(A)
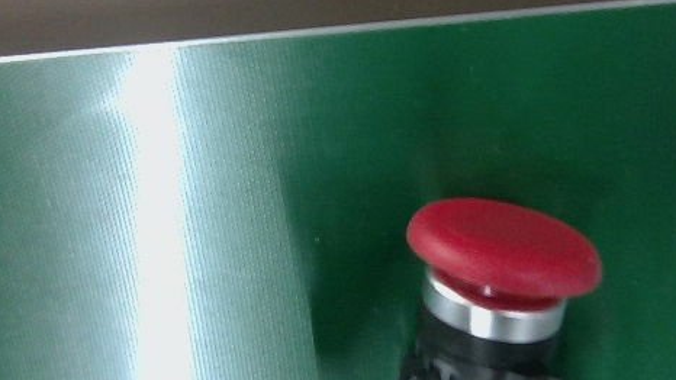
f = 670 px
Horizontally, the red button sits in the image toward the right.
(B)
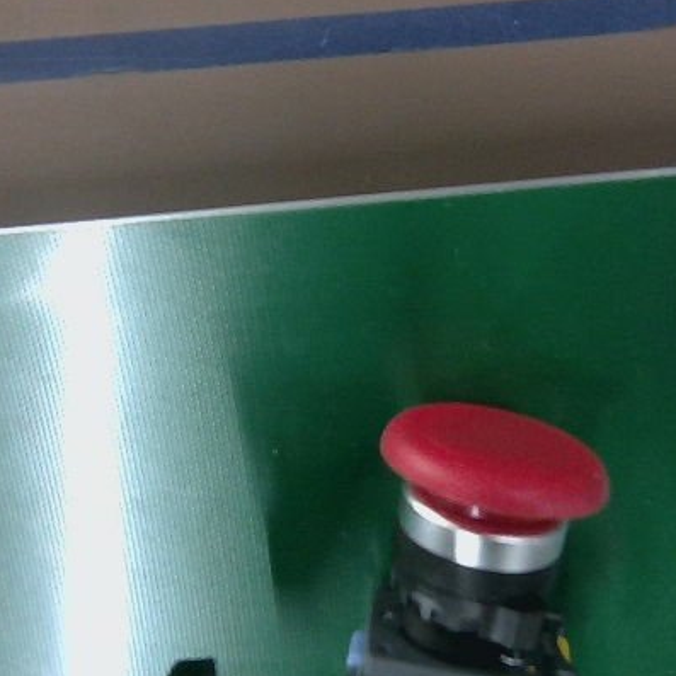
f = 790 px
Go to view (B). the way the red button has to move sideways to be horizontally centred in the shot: left.
